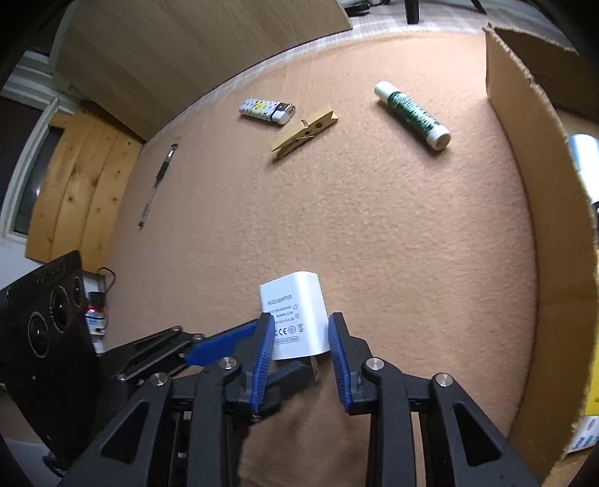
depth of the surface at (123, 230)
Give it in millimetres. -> Its depth is about 387 mm.
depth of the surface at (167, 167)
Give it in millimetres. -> Its depth is about 311 mm.
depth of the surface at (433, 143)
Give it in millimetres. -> Its depth is about 111 mm.
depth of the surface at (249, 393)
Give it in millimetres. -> Its depth is about 67 mm.
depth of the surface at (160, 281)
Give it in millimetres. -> Its depth is about 252 mm.
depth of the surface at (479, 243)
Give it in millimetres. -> Its depth is about 98 mm.
